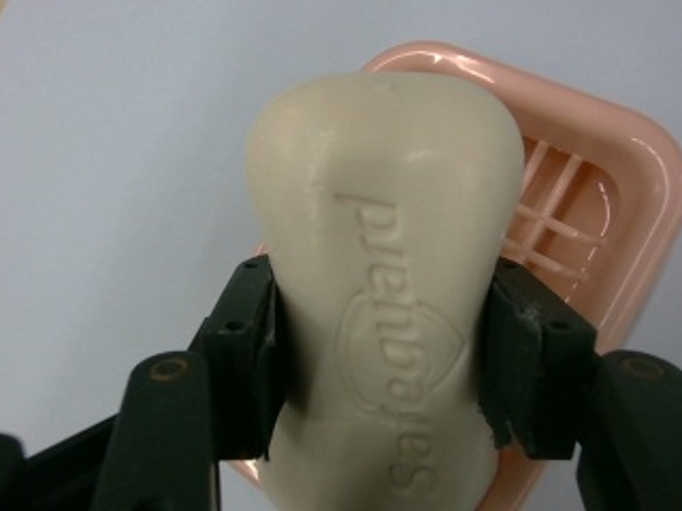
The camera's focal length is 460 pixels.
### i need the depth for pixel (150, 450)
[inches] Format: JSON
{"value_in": 2.1}

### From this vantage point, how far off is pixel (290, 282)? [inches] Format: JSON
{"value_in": 3.1}

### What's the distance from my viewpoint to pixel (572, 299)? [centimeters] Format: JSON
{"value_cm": 11.4}

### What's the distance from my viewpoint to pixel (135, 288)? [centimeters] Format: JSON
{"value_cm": 18.2}

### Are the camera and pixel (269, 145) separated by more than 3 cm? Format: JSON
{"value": true}

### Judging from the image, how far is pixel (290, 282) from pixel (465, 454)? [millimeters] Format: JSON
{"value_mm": 45}

